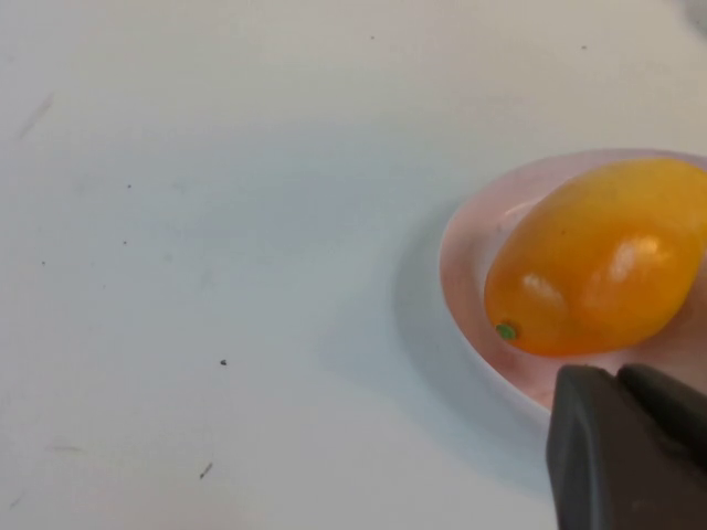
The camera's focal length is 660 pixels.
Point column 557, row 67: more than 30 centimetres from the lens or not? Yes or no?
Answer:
yes
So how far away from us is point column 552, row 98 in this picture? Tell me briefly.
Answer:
About 43.4 centimetres.
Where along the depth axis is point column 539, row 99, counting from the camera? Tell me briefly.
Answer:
Its depth is about 43.5 centimetres.
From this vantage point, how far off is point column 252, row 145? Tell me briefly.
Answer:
Somewhere near 42.0 centimetres.
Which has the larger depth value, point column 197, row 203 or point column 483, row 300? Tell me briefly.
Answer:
Point column 197, row 203 is the farther one.
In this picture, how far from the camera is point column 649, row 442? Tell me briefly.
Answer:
Its depth is about 8.3 centimetres.
